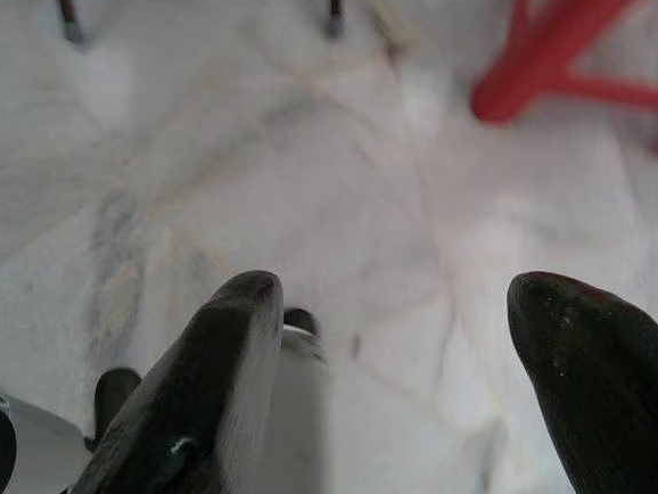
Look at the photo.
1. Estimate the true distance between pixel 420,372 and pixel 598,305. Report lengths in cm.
61.8 centimetres
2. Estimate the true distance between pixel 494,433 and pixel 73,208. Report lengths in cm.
69.7 centimetres
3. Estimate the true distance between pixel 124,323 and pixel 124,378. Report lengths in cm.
7.7 centimetres
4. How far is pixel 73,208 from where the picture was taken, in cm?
68.1 centimetres
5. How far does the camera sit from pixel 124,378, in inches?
25.3 inches
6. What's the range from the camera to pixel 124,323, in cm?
66.1 centimetres
